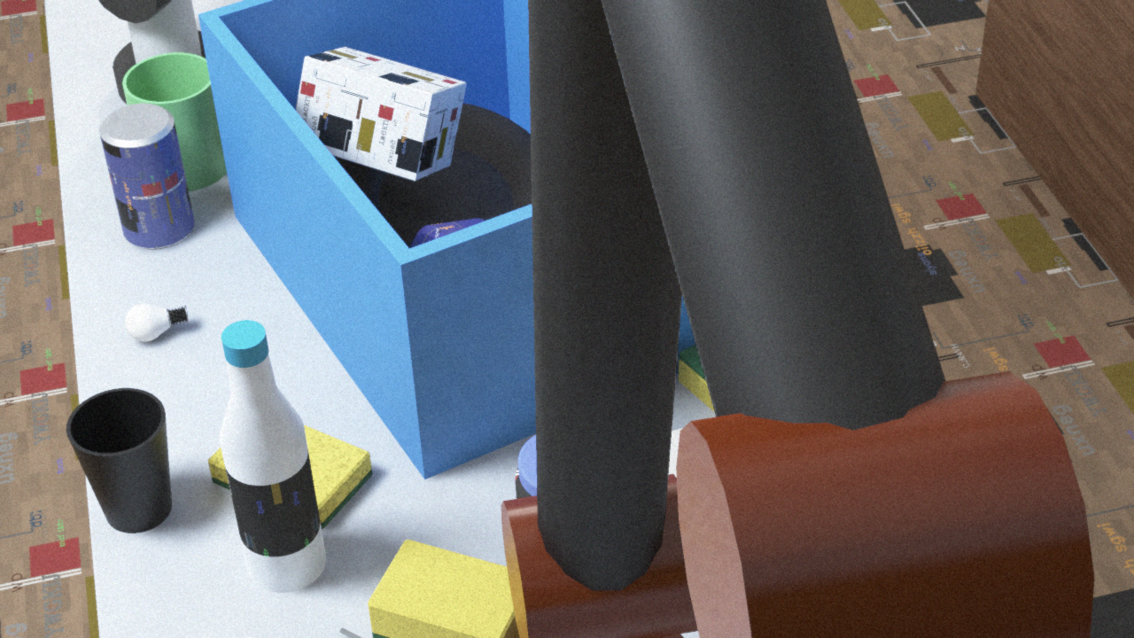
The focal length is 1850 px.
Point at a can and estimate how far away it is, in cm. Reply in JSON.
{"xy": [147, 175], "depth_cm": 164.4}
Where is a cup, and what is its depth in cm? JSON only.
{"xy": [129, 473], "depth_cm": 138.3}
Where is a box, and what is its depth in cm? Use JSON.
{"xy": [381, 112], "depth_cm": 155.6}
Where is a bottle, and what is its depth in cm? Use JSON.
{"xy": [268, 469], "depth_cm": 130.0}
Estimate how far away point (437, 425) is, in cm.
144.1
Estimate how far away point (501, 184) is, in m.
1.664
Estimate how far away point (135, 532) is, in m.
1.434
